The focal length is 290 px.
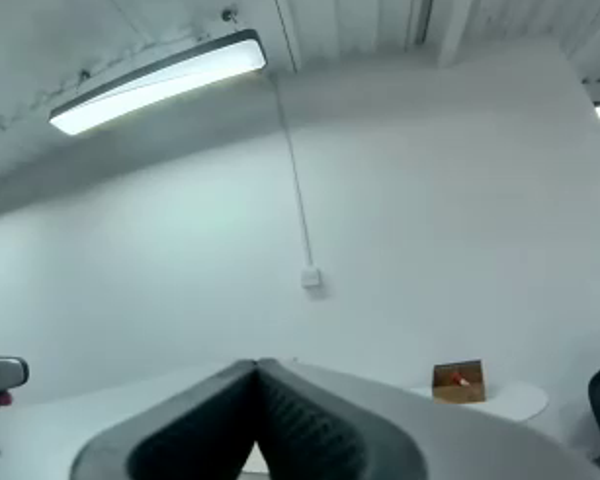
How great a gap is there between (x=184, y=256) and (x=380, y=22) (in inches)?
69.48

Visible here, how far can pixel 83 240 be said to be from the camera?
171.1cm

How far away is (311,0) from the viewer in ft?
4.04

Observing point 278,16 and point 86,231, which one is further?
point 86,231

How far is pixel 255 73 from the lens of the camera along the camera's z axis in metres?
1.66

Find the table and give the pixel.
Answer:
(511,399)

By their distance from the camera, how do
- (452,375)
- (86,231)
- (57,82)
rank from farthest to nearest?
(86,231), (57,82), (452,375)

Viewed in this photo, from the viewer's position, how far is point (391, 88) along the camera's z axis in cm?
160.7

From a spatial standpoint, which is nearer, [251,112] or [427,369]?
[427,369]

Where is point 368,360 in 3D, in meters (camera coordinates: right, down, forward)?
(0.330, 0.568, 1.368)

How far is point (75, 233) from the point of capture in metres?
1.74

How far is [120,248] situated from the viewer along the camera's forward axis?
1654mm

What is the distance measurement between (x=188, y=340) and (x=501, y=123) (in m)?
2.12

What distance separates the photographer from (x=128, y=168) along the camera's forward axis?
69.57 inches

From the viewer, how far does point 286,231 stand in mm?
1538

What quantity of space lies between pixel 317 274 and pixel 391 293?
14.46 inches

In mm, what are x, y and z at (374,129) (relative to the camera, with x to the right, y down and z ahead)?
(425, -607, 1576)

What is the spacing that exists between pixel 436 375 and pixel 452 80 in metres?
1.59
